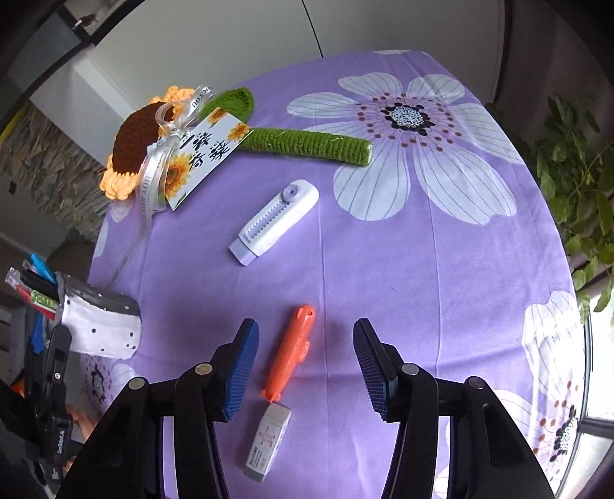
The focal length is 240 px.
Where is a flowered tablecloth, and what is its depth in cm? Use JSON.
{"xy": [422, 288], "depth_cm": 13.6}
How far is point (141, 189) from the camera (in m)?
0.194
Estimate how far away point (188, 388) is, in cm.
6.3
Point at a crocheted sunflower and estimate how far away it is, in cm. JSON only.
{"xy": [134, 141], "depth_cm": 22.6}
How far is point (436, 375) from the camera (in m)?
0.114
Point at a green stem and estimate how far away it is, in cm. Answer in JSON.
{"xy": [307, 144], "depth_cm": 18.1}
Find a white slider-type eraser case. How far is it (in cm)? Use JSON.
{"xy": [274, 222], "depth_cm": 16.8}
